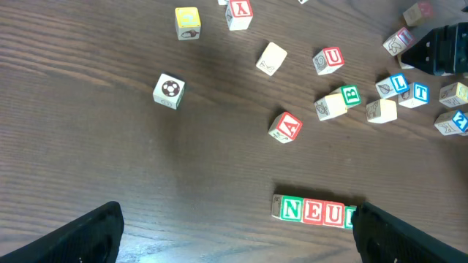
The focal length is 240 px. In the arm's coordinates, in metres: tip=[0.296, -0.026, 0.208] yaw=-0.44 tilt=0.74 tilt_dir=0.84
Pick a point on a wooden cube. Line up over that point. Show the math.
Wooden cube: at (268, 63)
Spot straight below the gripper: (191, 198)
Offset right in the picture ≈ 0.097 m
Offset up in the picture ≈ 0.186 m
Picture right, in the arm's axes = (cos(yaw), sin(yaw)) = (cos(-0.44), sin(-0.44)) = (0.905, -0.426)
Picture up, in the arm's axes = (-sin(yaw), cos(yaw)) = (0.426, 0.905)
Move = offset right · picture right + offset up · picture up = 0.097 · (0.905, -0.426) + 0.186 · (0.426, 0.905) = (0.167, 0.127) m
Target = tip + move = (0.296, -0.026) + (0.167, 0.127) = (0.463, 0.101) m
Distance to move = √(0.167² + 0.127²) = 0.210 m
Lined up to begin with (within 0.02 m)? 0.210 ≥ 0.02, so no
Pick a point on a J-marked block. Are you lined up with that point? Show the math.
J-marked block: at (381, 109)
Spot straight below the gripper: (191, 198)
Offset right in the picture ≈ 0.277 m
Offset up in the picture ≈ 0.129 m
Picture right, in the arm's axes = (cos(yaw), sin(yaw)) = (cos(-0.44), sin(-0.44)) = (0.905, -0.426)
Picture up, in the arm's axes = (-sin(yaw), cos(yaw)) = (0.426, 0.905)
Move = offset right · picture right + offset up · picture up = 0.277 · (0.905, -0.426) + 0.129 · (0.426, 0.905) = (0.306, -0.001) m
Target = tip + move = (0.296, -0.026) + (0.306, -0.001) = (0.602, -0.027) m
Distance to move = √(0.306² + (-0.001)²) = 0.306 m
Lined up (within 0.02 m)? 0.306 ≥ 0.02, so no
